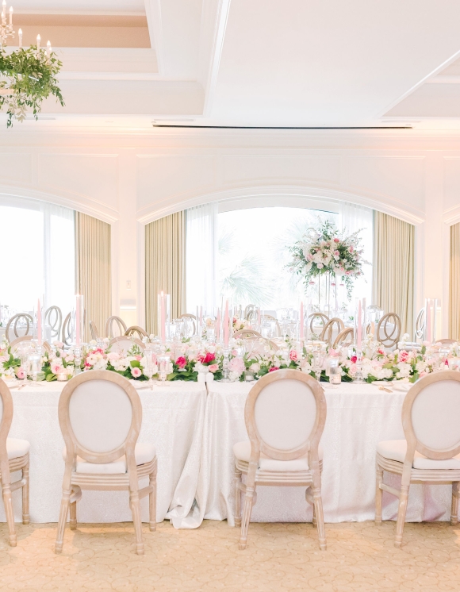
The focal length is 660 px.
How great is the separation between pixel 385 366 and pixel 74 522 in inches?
95.8

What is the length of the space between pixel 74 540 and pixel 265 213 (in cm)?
916

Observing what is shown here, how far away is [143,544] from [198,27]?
193 inches

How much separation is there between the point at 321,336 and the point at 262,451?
461 cm

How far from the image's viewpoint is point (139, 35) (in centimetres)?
755

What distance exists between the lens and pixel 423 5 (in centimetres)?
513

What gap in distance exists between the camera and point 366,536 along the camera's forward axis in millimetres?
4074

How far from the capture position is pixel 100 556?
12.2ft

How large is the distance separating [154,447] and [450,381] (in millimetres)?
1815

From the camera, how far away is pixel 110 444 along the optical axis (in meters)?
3.73

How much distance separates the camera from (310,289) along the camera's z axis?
1162 cm

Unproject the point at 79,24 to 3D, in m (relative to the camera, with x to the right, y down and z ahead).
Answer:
(-1.70, -3.07, 7.43)

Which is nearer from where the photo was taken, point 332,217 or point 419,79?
point 419,79

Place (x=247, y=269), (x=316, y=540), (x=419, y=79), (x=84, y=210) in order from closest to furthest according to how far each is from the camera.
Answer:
(x=316, y=540)
(x=419, y=79)
(x=84, y=210)
(x=247, y=269)

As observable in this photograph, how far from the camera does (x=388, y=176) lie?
10.5 meters

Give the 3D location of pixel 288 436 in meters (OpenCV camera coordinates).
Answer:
(0.34, 0.82, 3.83)

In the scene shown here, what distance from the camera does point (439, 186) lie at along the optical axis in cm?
1048

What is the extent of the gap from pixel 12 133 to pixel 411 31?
21.5 feet

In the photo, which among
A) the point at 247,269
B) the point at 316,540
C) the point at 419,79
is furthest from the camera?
the point at 247,269

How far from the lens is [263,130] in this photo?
10125mm

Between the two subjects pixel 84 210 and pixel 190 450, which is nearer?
pixel 190 450

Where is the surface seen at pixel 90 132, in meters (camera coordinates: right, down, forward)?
(-2.15, -2.52, 10.11)

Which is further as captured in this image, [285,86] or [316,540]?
[285,86]
